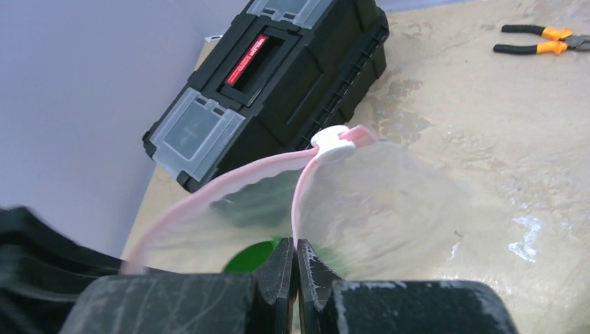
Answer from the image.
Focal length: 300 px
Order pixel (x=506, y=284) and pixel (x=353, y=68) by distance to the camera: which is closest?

pixel (x=506, y=284)

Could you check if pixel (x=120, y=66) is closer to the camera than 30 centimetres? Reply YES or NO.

NO

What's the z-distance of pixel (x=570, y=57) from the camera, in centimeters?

45.9 centimetres

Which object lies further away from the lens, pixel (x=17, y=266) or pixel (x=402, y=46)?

pixel (x=402, y=46)

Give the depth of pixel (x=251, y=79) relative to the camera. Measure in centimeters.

44.0 centimetres

